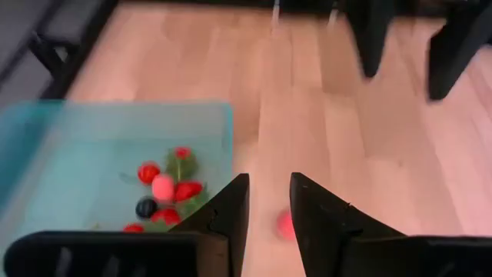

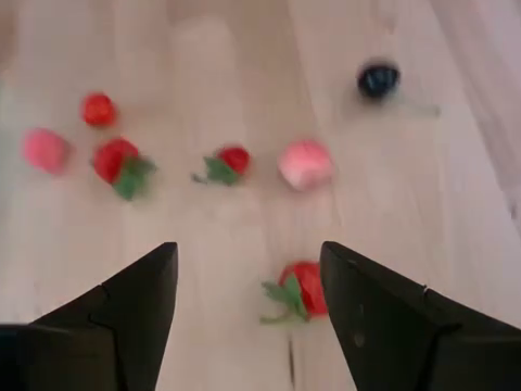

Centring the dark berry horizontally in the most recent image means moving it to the left.
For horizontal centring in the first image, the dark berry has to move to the right.
